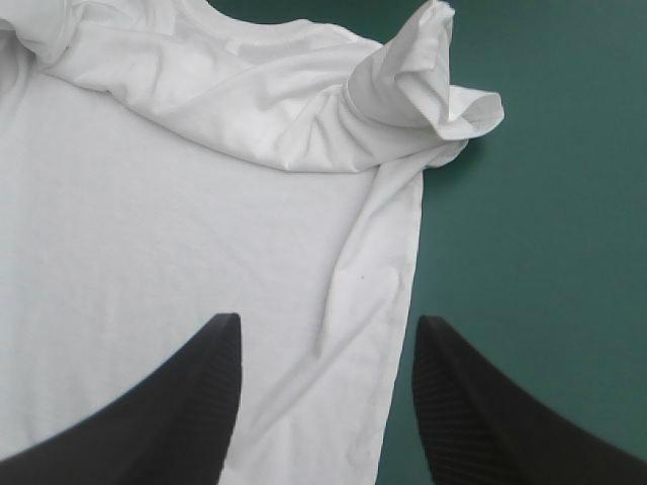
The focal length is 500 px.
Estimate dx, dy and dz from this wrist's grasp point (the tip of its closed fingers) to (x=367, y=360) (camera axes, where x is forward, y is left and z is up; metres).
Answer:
(0.266, -0.034, -0.078)

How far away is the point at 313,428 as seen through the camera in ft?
1.215

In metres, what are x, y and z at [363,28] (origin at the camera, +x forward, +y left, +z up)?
(0.509, -0.042, 0.193)

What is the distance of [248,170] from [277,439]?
0.224 m

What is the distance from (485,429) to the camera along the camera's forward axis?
75mm

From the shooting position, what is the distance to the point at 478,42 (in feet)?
1.627

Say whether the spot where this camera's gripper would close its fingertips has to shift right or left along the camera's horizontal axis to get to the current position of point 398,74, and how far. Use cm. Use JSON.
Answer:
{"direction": "right", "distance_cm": 5.6}

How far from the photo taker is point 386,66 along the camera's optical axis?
38.5 cm

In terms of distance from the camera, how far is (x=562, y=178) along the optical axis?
439 millimetres

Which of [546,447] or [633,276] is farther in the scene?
[633,276]

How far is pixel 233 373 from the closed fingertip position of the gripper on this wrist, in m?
0.024

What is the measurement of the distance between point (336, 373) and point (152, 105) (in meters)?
0.289

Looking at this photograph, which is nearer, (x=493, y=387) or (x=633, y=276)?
(x=493, y=387)

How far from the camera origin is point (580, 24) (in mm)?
497

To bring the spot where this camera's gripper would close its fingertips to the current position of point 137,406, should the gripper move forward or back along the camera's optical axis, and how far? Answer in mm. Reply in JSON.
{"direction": "back", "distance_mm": 44}

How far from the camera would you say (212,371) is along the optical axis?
0.094 metres

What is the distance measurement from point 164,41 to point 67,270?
23.7 centimetres

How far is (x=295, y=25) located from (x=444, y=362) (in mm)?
473

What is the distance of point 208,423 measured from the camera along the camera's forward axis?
93 millimetres

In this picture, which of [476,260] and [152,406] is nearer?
[152,406]

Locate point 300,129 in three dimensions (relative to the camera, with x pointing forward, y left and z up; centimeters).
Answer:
(45.8, 2.0, 8.2)

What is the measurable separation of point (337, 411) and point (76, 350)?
213mm

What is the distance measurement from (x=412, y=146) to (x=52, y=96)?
1.153 feet

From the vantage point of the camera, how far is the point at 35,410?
38.8 centimetres

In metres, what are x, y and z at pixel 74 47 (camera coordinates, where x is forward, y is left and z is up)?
(0.495, 0.243, 0.168)
